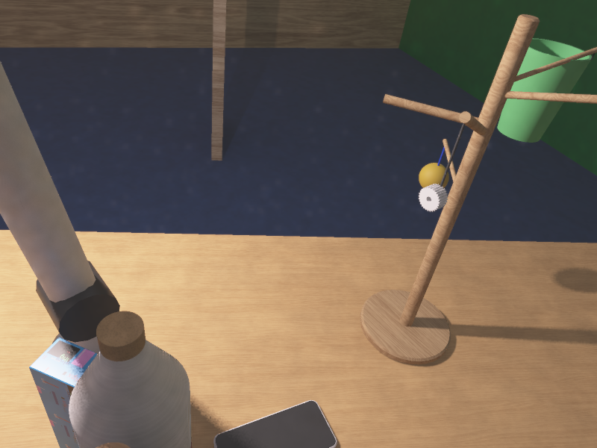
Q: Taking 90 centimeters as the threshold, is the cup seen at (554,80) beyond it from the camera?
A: nope
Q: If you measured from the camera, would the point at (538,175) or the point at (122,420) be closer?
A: point at (122,420)
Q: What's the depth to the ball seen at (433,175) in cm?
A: 66.1
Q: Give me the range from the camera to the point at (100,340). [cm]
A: 30.0
